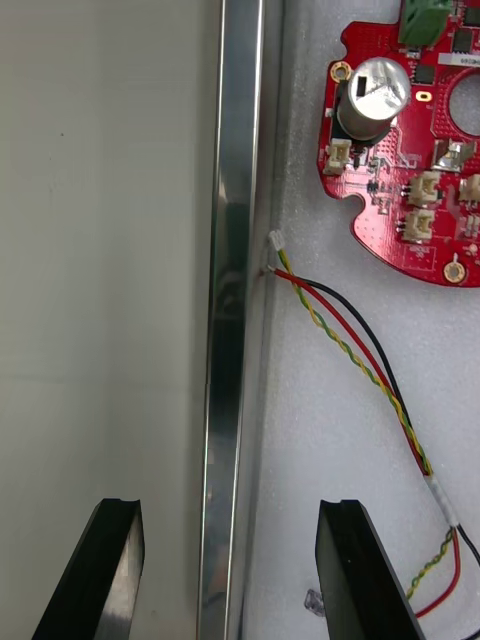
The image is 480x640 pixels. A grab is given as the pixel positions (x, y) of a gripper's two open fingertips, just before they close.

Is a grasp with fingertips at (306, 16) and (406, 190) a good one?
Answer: No

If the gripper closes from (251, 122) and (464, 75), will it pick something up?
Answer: Yes

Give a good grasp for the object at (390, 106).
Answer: [[300, 112], [425, 108]]

